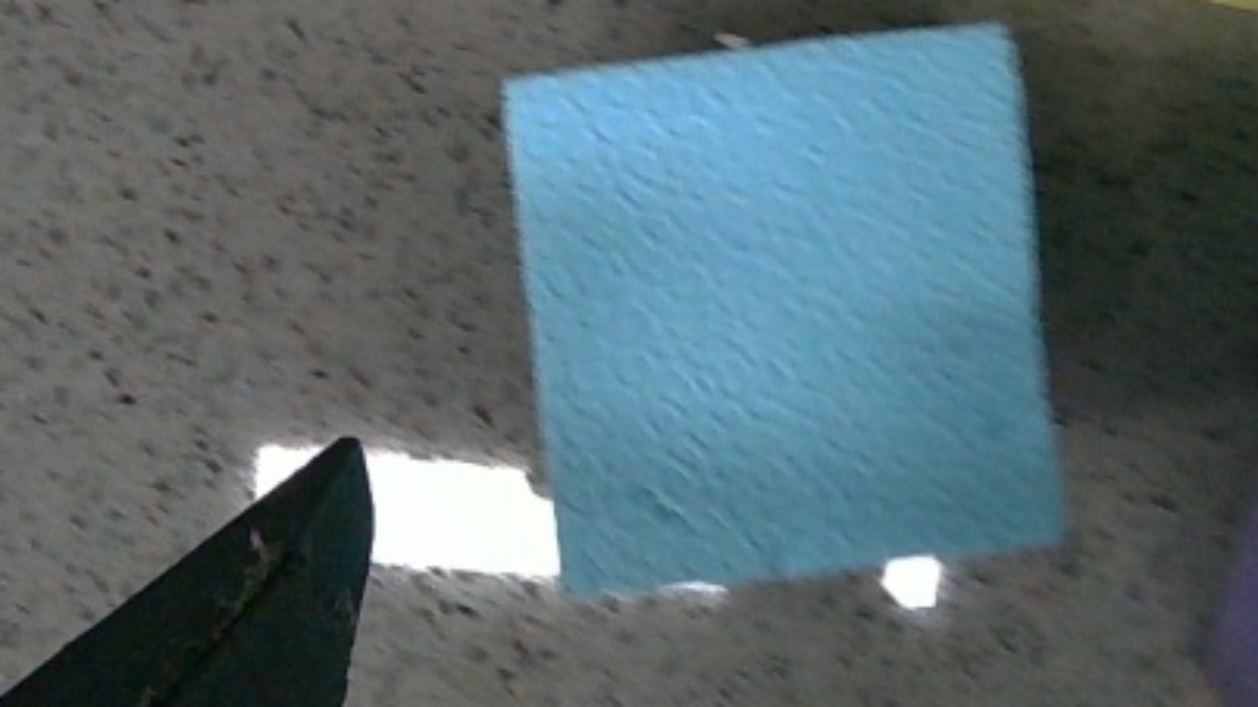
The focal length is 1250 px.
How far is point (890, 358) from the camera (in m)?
0.13
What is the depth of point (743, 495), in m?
0.13
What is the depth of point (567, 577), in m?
0.13
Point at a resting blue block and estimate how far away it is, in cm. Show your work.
Location: (780, 239)
Edges: (758, 50), (817, 572)
Apparent span = √((817 − 758)² + (572 − 50)²) = 525 px
Physical span ≈ 5.5 cm
Depth = focal length × physical span / apparent span = 1250 × 5.5 / 525 = 13.1 cm
